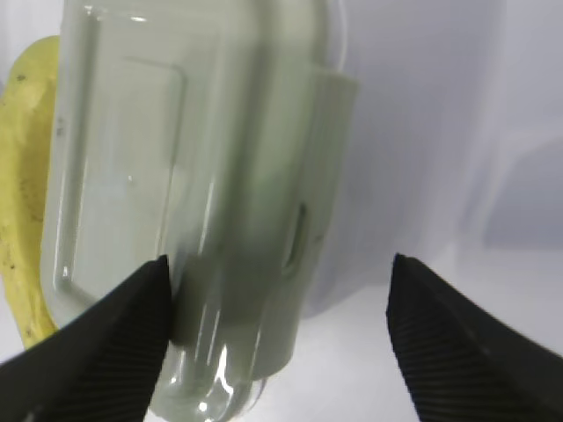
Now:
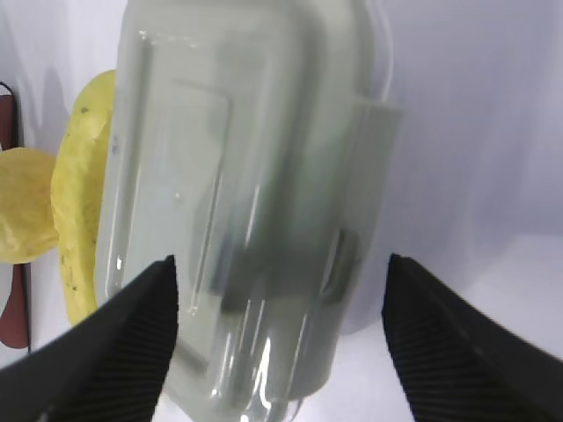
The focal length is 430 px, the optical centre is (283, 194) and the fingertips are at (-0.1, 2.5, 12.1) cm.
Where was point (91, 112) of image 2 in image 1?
[29, 79]
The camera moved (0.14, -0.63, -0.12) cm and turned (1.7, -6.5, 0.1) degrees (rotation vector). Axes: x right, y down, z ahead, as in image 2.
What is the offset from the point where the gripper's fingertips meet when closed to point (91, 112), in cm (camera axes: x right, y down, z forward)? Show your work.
In image 1: (29, 79)
Lens distortion: small, but the shift is too small to rely on once the turn is undone
Estimated depth ≈ 21.9 cm
Right of the camera = (x - centre x) · depth / focal length = (91 - 283) · 21.9 / 430 = -9.8 cm
Down from the camera = (y - centre y) · depth / focal length = (112 - 194) · 21.9 / 430 = -4.2 cm
Offset = (right, down, depth) - fingertips = (-9.8, -4.2, 21.9) - (-0.1, 2.5, 12.1) = (-9.7, -6.7, 9.8) cm
Would the fingertips close on that exact spot? no
